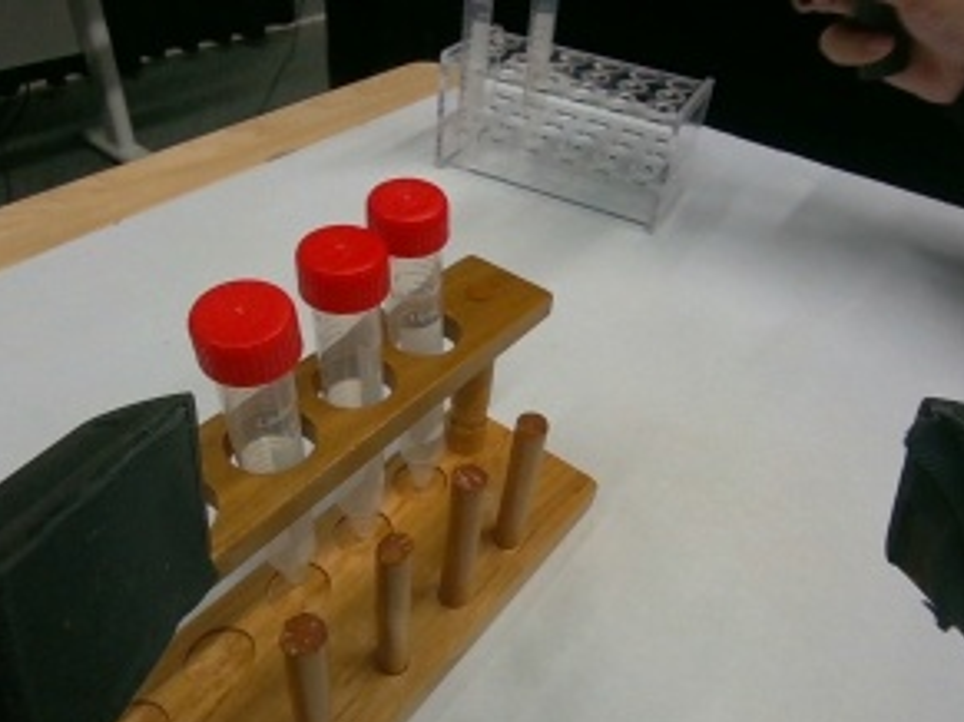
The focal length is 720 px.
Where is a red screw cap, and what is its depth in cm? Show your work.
Pixel: (243, 322)
Edges: (234, 281), (255, 385)
Apparent size = sqrt((255 - 234)^2 + (385 - 281)^2) = 106 px
Actual size ≈ 2.2 cm
Distance = focal length * actual size / apparent size = 720 * 2.2 / 106 = 14.9 cm
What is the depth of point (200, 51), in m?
2.31
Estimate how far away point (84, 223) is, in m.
0.44
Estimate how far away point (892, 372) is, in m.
0.36
